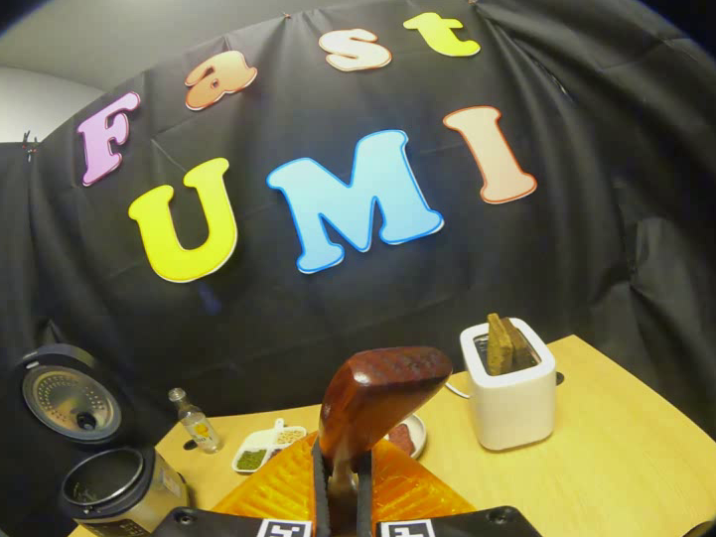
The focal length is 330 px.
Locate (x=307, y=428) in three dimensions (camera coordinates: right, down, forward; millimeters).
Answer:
(-110, 398, 617)

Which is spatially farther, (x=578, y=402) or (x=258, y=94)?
(x=258, y=94)

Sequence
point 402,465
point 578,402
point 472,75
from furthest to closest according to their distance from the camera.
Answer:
point 472,75 > point 578,402 > point 402,465

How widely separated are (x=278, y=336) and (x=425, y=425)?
0.44 metres

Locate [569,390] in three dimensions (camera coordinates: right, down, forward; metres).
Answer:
(0.409, 0.250, 0.467)

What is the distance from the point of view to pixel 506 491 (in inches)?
11.65

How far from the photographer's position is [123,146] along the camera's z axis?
730 mm

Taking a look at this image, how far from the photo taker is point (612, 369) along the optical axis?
0.46m

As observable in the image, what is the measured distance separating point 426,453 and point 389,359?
0.50 meters

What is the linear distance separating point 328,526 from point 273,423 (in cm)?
73.8

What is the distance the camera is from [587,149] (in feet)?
2.20

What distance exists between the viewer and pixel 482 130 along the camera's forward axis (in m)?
0.72

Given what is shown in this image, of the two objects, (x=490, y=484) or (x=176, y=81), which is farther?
(x=176, y=81)

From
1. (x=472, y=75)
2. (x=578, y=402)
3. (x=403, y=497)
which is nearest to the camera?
(x=403, y=497)

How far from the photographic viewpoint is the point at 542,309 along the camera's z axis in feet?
2.40

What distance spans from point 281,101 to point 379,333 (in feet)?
2.42

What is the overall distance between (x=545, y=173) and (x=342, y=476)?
2.894ft

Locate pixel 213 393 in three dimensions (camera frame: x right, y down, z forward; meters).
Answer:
(-0.423, 0.407, 0.795)

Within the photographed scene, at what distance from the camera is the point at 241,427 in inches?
26.83

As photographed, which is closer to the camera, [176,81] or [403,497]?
[403,497]

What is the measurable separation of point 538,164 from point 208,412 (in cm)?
124.5

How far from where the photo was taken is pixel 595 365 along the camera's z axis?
503 millimetres

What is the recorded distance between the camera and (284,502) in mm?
69
